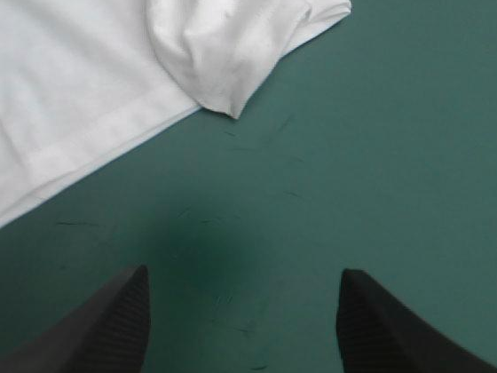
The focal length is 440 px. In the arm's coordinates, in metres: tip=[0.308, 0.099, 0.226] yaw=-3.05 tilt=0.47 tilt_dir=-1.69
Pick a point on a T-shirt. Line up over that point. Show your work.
T-shirt: at (62, 89)
Spot straight below the gripper: (214, 259)
Error right in the image ≈ -0.092 m
Error up in the image ≈ 0.099 m
Image right, in the arm's axes = (cos(yaw), sin(yaw)) = (cos(-3.05), sin(-3.05)) = (-0.996, -0.091)
Image up, in the arm's axes = (-sin(yaw), cos(yaw)) = (0.091, -0.996)
Move = error right × image right + error up × image up = -0.092 × (-0.996, -0.091) + 0.099 × (0.091, -0.996) = (0.101, -0.090) m
Goal = tip + move = (0.308, 0.099) + (0.101, -0.090) = (0.409, 0.009) m
Length of the move = √(0.101² + (-0.090)²) = 0.135 m
Already lined up (within 0.02 m)? 0.135 ≥ 0.02, so no
